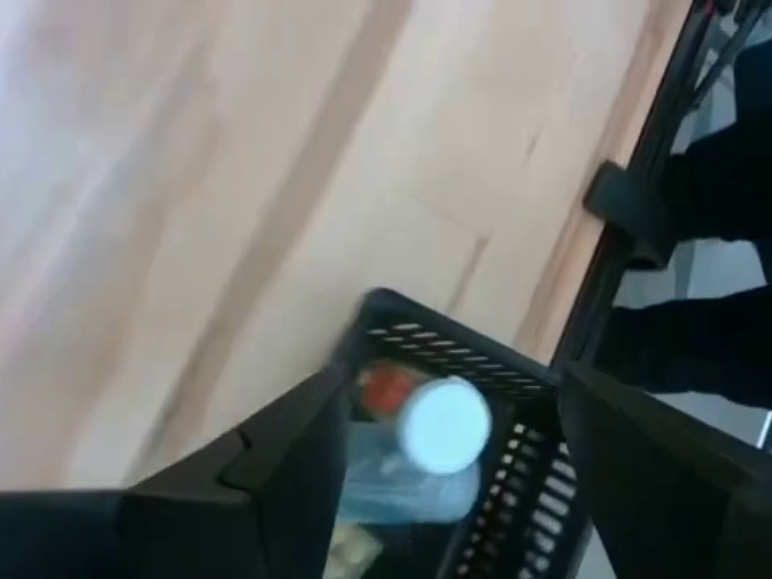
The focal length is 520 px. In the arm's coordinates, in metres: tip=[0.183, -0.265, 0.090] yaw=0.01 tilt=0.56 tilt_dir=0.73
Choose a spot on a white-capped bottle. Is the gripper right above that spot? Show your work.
White-capped bottle: pixel (444, 427)
Where the gripper would land: (330, 346)
Error right in the image ≈ 0.020 m
Error up in the image ≈ -0.021 m
Image right, in the arm's axes = (cos(yaw), sin(yaw)) = (cos(0.01), sin(0.01)) = (1.000, 0.010)
Image up, in the arm's axes = (-sin(yaw), cos(yaw)) = (-0.010, 1.000)
Move = error right × image right + error up × image up = 0.020 × (1.000, 0.010) + (-0.021) × (-0.010, 1.000) = (0.020, -0.021) m
Goal = tip + move = (0.183, -0.265) + (0.020, -0.021) = (0.203, -0.286) m
Length of the move = √(0.020² + (-0.021)²) = 0.029 m
Lined up (within 0.02 m)? 0.029 ≥ 0.02, so no
